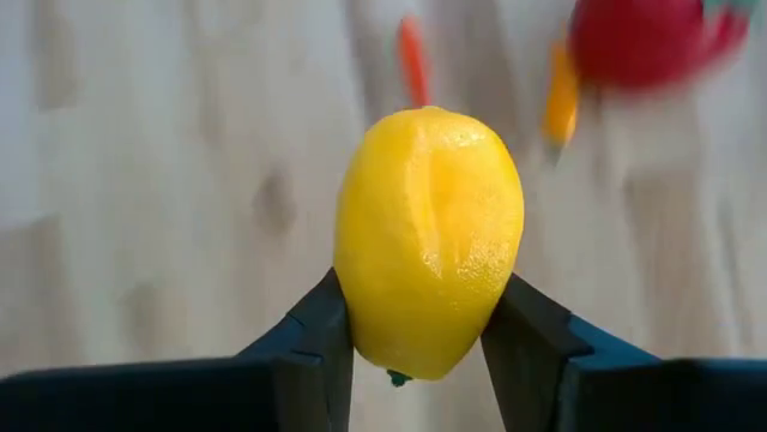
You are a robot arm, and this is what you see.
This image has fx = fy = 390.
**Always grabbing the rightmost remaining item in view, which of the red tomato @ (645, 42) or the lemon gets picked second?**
the lemon

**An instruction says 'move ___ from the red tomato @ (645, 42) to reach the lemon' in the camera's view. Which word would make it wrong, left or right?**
right

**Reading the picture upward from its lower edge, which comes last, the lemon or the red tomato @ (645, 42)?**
the red tomato

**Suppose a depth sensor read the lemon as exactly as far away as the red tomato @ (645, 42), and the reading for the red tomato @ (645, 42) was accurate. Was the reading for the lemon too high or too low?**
too high

